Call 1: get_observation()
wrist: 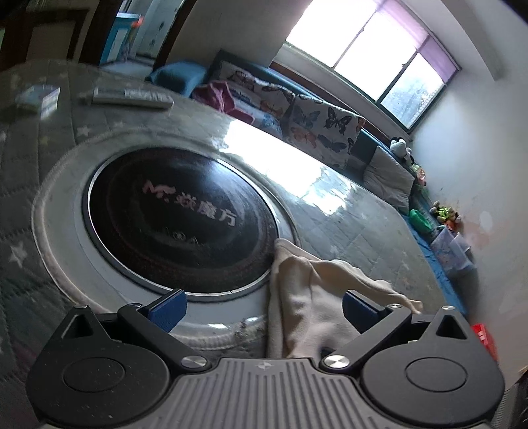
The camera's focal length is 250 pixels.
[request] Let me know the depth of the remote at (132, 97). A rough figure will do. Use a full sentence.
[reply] The distance between the lens and the remote at (132, 97) is 34 cm.
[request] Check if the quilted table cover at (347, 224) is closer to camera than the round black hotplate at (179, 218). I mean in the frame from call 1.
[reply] Nope
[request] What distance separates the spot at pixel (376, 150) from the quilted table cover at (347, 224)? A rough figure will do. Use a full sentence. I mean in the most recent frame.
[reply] The spot at pixel (376, 150) and the quilted table cover at (347, 224) sit about 191 cm from each other.
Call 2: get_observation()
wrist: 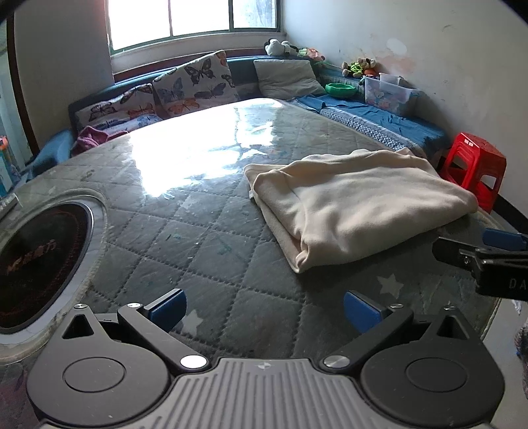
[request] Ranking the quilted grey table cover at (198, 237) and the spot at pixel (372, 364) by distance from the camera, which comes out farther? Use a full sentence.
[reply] Comparing how far the quilted grey table cover at (198, 237) and the spot at pixel (372, 364) are from the camera, the farther is the quilted grey table cover at (198, 237).
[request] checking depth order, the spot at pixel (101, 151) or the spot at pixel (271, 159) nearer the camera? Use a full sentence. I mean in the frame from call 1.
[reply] Between the spot at pixel (101, 151) and the spot at pixel (271, 159), the one closer to the camera is the spot at pixel (101, 151).
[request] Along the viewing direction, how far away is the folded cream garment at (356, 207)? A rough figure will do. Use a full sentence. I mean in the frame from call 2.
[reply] The folded cream garment at (356, 207) is at a depth of 21 cm.
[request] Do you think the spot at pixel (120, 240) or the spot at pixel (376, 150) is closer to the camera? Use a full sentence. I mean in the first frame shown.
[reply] Of the two, the spot at pixel (120, 240) and the spot at pixel (376, 150), the one nearest the camera is the spot at pixel (120, 240).
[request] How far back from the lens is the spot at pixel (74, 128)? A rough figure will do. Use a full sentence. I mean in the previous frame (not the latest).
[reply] From where the picture was taken, the spot at pixel (74, 128) is about 24 cm away.
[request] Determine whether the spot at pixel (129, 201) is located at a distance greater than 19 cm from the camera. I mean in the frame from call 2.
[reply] Yep
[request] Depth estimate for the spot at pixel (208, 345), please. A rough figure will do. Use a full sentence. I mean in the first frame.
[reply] Measured from the camera, the spot at pixel (208, 345) is 16 cm away.
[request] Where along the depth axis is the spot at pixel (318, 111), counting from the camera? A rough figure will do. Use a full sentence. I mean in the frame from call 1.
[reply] The spot at pixel (318, 111) sits 166 cm from the camera.
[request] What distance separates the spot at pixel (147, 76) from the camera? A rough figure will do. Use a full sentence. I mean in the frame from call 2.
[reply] The z-distance from the camera to the spot at pixel (147, 76) is 145 cm.
